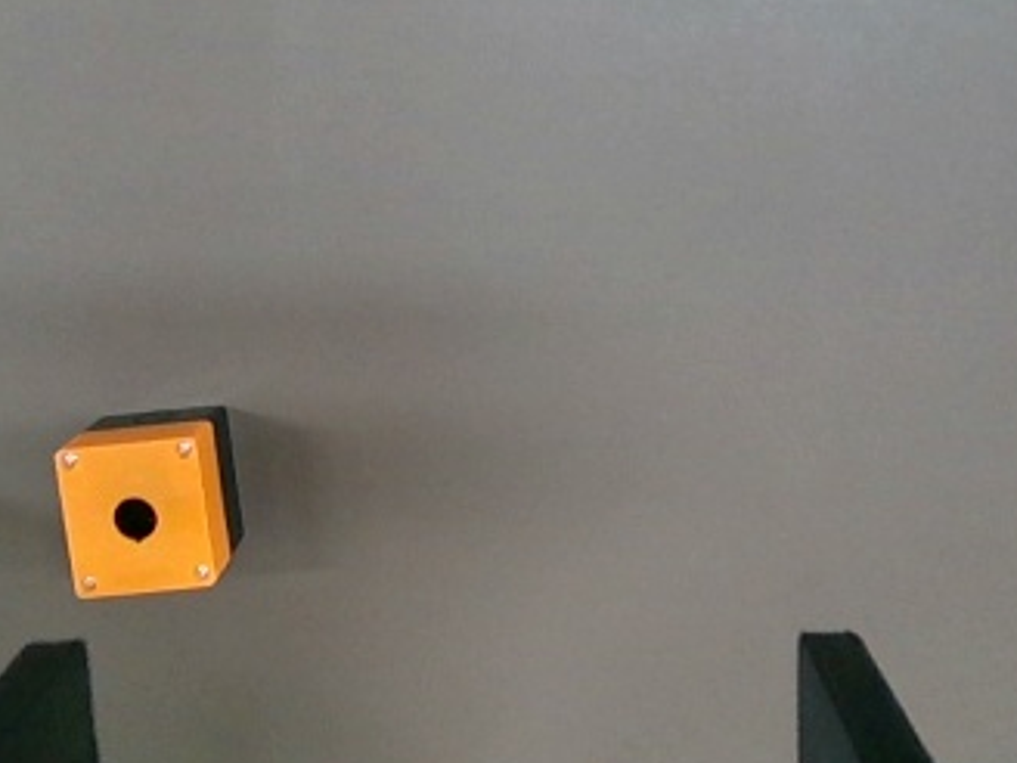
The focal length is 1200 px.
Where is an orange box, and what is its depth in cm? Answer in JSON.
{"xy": [150, 476], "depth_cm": 59.2}
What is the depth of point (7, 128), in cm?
63.7
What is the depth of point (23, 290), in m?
0.646
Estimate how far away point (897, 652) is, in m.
0.664
